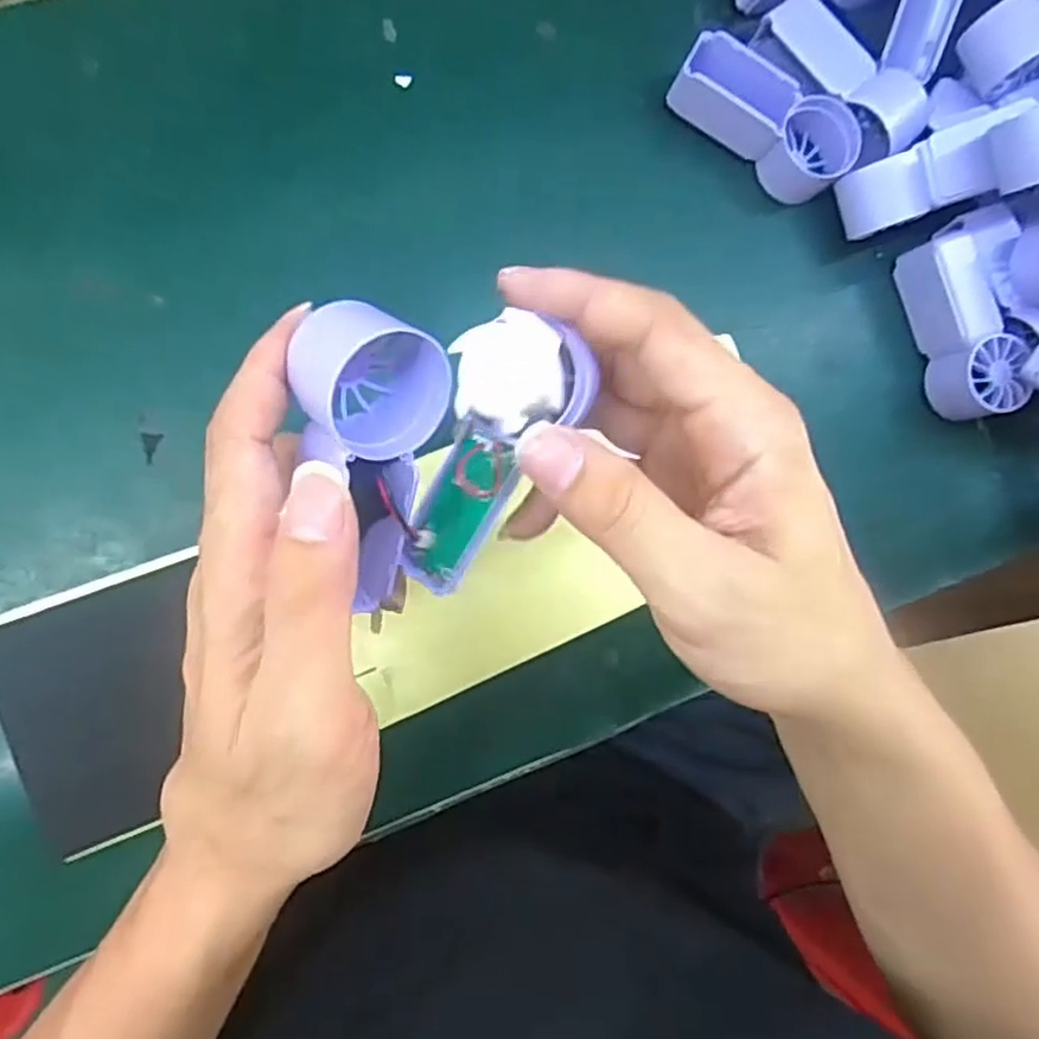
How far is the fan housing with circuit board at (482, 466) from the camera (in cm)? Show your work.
Edges: (582, 338), (405, 570)
True size ≈ 8.8 cm
Size in the image = √((582 − 405)² + (570 − 338)²) = 292 px
Focal length ≈ 760 px
Depth = focal length × true size / size in the image = 760 × 8.8 / 292 = 22.9 cm
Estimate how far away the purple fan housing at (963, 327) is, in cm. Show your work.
Edges: (943, 236), (991, 417)
True size ≈ 9.4 cm
Size in the image = √((991 − 943)² + (417 − 236)²) = 187 px
Depth = focal length × true size / size in the image = 760 × 9.4 / 187 = 38.2 cm
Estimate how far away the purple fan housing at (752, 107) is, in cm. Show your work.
Edges: (680, 67), (851, 169)
True size ≈ 9.7 cm
Size in the image = √((851 − 680)² + (169 − 67)²) = 199 px
Depth = focal length × true size / size in the image = 760 × 9.7 / 199 = 37.0 cm
